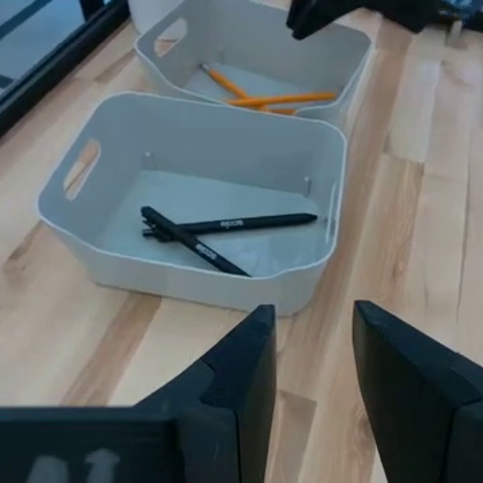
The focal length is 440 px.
how far should the hand go to the side and up or down to be in front of the pencil at (314, 95)
A) 33 mm to the left / 48 mm up
B) 33 mm to the right / 48 mm up
C) 33 mm to the left / 48 mm down
D) 33 mm to the right / 48 mm down
-> B
Estimate how far the pen tray at (207, 161) sits to the left or right of the gripper tips.
A) 69 mm to the right
B) 69 mm to the left
-> B
How far laterally do the gripper fingers have to travel to be aligned with the black pen at (156, 219)?
A) 104 mm to the right
B) 104 mm to the left
-> B
What is the depth value of the black pen at (156, 219)?
A) 519 mm
B) 158 mm
C) 235 mm
D) 349 mm
-> D
